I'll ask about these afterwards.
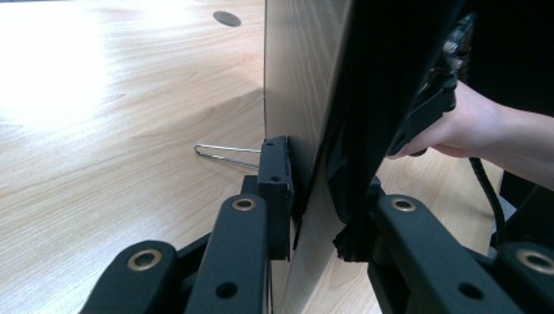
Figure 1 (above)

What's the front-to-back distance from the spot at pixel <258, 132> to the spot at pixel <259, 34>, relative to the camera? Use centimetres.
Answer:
15.7
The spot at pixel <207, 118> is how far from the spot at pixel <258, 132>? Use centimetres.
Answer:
6.0
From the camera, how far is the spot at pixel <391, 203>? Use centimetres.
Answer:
7.6
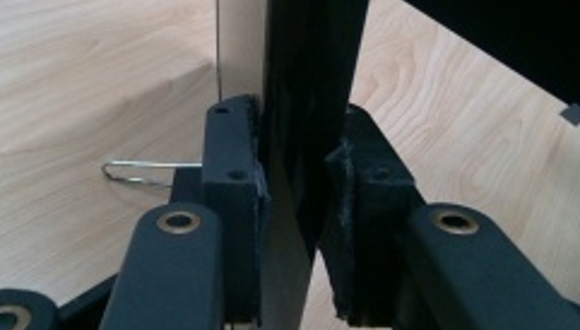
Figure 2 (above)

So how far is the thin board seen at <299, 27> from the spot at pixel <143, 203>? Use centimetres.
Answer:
24.7
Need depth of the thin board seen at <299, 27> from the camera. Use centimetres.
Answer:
7.5
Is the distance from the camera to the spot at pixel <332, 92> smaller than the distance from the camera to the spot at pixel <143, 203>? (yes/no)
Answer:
yes
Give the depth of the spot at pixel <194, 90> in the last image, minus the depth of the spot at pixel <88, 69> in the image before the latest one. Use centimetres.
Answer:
8.2
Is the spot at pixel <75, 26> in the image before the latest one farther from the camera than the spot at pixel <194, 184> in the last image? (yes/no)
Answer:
yes
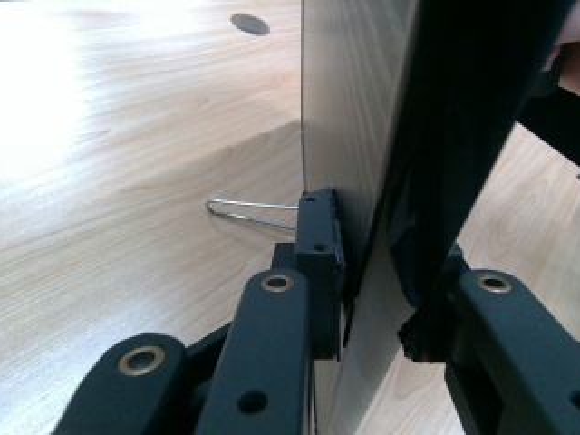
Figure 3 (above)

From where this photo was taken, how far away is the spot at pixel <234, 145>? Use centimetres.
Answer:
34.4
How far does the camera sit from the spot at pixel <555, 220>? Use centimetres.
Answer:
42.1
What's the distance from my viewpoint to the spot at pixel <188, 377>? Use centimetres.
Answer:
6.4
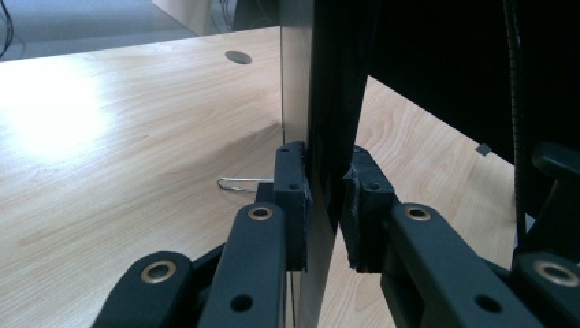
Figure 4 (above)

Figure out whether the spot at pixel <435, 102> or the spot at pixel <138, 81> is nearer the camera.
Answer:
spot at pixel <138, 81>
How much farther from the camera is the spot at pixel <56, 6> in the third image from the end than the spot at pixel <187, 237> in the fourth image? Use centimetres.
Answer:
13.0
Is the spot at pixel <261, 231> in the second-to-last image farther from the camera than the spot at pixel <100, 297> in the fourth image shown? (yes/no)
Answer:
yes
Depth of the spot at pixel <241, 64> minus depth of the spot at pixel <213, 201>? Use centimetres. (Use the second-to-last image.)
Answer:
13.1
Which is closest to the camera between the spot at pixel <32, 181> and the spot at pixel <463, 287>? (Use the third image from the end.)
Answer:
spot at pixel <463, 287>
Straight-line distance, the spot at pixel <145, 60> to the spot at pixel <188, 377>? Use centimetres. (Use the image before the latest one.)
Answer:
38.3
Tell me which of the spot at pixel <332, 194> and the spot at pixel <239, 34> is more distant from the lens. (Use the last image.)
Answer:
spot at pixel <239, 34>
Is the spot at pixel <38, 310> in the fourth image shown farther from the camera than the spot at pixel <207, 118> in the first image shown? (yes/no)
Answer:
no
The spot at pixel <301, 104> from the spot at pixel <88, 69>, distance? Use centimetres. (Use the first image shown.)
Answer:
31.7
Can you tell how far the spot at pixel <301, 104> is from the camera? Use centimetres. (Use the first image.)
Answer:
8.4
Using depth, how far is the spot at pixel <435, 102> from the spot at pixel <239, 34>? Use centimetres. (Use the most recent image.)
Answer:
66.4
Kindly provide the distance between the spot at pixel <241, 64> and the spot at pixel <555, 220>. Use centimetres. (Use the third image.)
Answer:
39.0
